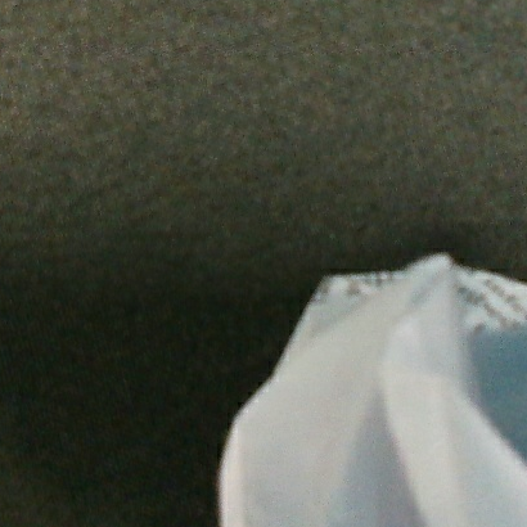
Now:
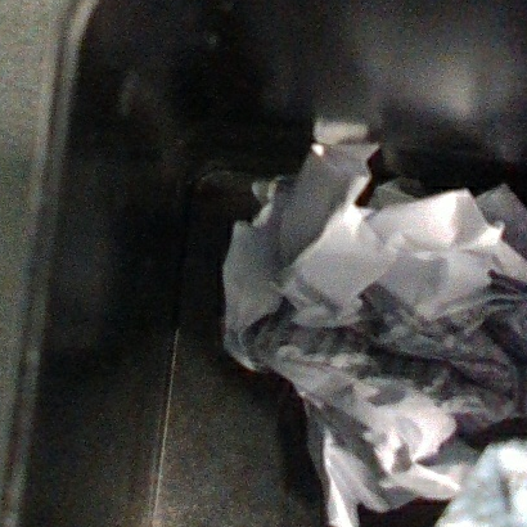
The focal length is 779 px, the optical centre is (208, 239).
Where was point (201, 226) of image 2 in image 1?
out of view
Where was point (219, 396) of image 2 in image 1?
out of view
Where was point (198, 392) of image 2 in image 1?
out of view
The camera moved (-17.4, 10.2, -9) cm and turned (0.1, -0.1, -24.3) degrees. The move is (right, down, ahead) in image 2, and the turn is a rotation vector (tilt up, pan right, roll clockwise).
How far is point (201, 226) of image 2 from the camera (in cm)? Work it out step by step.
In image 1: out of view, so can't triangulate
Depth ~ 17.7 cm
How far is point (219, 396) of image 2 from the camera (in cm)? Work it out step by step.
In image 1: out of view, so can't triangulate
Depth ~ 17.7 cm
